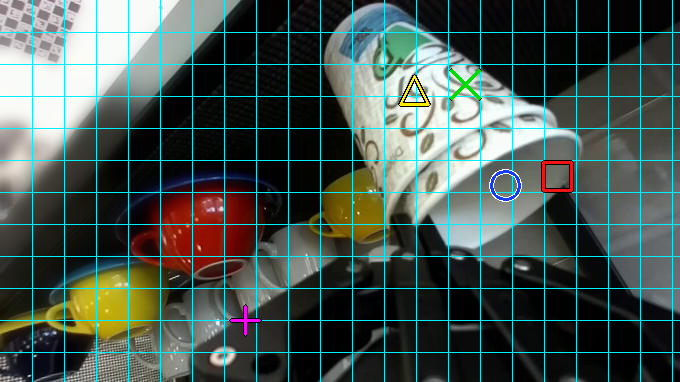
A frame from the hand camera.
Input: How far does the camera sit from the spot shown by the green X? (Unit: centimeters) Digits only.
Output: 16.2
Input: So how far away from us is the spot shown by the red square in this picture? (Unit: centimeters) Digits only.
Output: 17.8
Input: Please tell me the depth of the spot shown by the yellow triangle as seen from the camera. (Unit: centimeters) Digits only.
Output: 17.0
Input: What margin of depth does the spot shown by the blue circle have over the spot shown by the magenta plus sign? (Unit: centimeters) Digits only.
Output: 10.1
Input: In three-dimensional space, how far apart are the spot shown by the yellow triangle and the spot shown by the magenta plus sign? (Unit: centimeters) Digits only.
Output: 11.9
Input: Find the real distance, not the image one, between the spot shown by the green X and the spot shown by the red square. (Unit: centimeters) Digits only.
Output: 6.2
